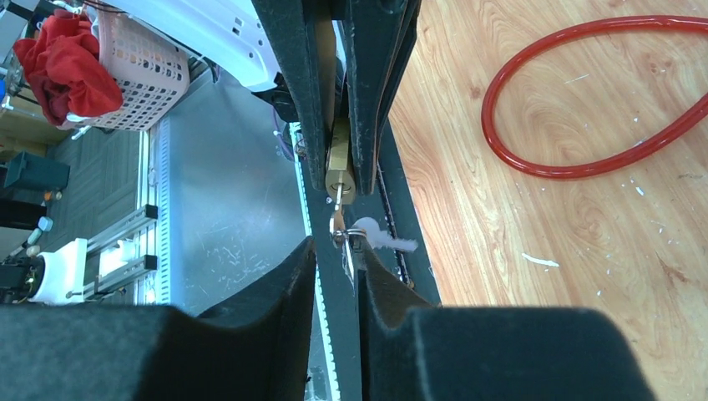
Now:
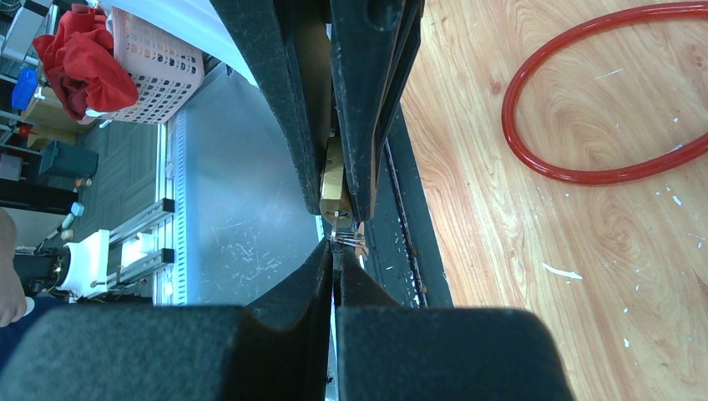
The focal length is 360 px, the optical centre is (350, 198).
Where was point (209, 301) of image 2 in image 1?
[192, 306]
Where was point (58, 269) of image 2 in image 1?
[30, 279]
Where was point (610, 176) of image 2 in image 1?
[581, 171]
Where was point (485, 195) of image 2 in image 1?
[468, 191]
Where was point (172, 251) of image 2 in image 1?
[155, 258]
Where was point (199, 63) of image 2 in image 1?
[184, 71]
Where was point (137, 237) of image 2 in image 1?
[117, 245]
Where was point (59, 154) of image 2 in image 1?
[27, 167]
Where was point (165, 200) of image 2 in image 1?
[148, 206]
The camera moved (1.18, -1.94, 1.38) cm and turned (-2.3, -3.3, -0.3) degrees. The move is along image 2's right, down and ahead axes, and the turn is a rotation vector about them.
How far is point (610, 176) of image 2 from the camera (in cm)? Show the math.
Match in image 1: (581, 171)
Lens distortion: small
With the camera's turn undone = (581, 171) rotated by (2.3, 3.3, 0.3) degrees = (613, 156)
Disparity in y = 156 − 176 = -20 px
Pixels from centre = 156 − 198 = -42 px
Depth = (focal length × move down − pixels from centre × move ahead) / disparity = (360 × (-1.94) − (-42) × 1.38) / (-20) = (-698.4 − (-57.96)) / (-20) = -640.44 / (-20) = 32.0 cm
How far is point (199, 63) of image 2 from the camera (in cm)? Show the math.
Match in image 1: (184, 71)
Lens distortion: small
With the camera's turn undone = (184, 71) rotated by (2.3, 3.3, 0.3) degrees = (207, 57)
Disparity in x = 207 − 199 = 8 px, too small to triangulate
Depth by eye ≈ 75.0 cm
